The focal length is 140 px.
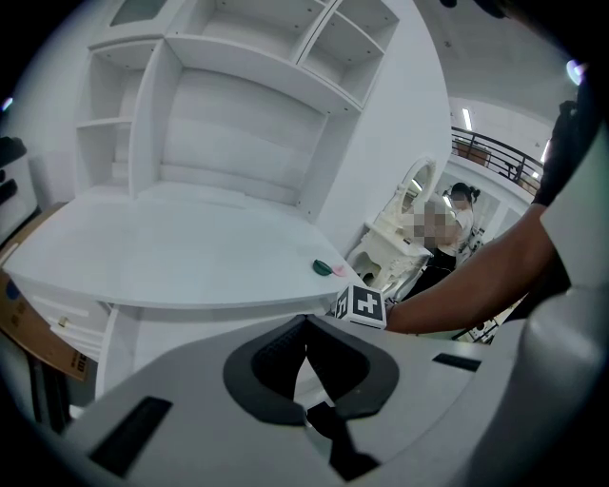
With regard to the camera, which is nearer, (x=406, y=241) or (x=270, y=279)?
(x=270, y=279)

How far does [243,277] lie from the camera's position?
0.264m

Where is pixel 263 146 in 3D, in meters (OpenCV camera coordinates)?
(-0.187, -0.447, 0.572)

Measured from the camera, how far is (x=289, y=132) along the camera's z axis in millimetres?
573

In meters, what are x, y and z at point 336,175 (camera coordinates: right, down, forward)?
(0.130, -0.279, 0.541)

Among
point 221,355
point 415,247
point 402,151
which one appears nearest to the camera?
point 221,355

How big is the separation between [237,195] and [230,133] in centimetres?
27.7

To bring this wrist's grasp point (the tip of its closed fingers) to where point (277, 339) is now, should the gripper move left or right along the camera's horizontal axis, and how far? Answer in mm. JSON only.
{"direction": "left", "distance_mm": 22}

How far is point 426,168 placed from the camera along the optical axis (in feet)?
3.622

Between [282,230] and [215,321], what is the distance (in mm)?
333

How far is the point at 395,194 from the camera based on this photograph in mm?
1131

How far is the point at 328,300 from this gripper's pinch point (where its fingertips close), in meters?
0.356

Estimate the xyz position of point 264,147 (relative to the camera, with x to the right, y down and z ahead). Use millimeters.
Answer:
(-184, -445, 576)

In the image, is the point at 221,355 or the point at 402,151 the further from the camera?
the point at 402,151

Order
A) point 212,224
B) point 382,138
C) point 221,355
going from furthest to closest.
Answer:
point 382,138 → point 212,224 → point 221,355

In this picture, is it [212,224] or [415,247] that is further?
[415,247]

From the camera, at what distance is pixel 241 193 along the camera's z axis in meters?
0.621

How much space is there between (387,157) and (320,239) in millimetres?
880

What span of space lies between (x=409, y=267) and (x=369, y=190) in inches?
30.32

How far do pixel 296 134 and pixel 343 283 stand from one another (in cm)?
68.4

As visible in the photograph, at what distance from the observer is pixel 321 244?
510mm

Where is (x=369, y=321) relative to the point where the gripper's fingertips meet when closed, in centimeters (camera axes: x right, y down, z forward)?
(8.5, 5.6, 7.1)

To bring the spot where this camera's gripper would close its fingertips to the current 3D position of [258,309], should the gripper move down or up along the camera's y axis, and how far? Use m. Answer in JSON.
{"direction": "down", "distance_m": 0.119}

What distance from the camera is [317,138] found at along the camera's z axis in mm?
633

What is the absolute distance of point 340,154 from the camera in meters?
0.513

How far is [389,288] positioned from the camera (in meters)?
1.525

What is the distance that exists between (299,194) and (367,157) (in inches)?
20.85
